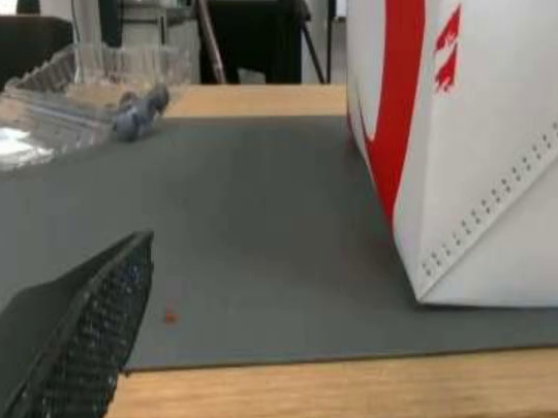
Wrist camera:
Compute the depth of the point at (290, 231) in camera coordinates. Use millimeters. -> about 269 mm
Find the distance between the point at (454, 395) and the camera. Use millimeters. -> about 149 mm
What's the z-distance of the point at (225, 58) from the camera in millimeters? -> about 2837 mm
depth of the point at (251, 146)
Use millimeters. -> about 439 mm
